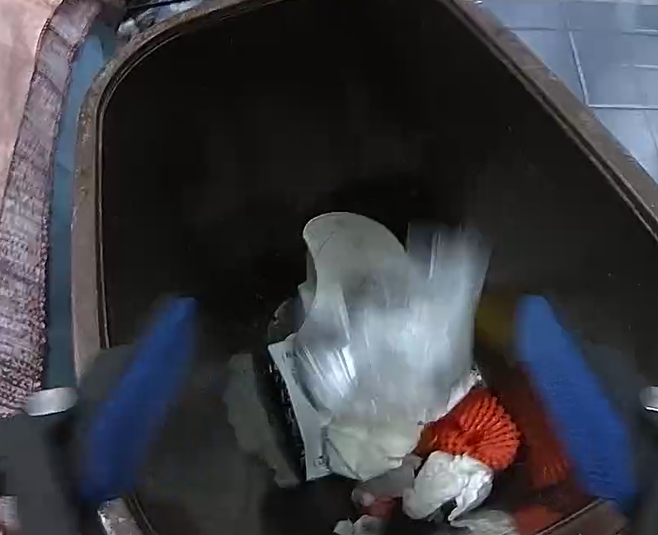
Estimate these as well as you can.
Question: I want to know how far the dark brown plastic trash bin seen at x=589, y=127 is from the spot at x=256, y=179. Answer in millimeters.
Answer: ~247 mm

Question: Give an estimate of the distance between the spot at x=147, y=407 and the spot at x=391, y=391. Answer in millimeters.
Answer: ~312 mm

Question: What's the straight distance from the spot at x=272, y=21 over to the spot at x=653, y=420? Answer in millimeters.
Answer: ~278 mm

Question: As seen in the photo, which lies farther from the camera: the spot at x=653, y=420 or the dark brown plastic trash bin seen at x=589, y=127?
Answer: The dark brown plastic trash bin seen at x=589, y=127

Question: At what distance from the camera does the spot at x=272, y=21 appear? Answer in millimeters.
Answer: ~271 mm

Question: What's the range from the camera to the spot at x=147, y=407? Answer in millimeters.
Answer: ~91 mm

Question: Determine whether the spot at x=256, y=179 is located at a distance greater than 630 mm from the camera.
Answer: No

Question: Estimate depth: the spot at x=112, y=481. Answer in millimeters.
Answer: ~73 mm

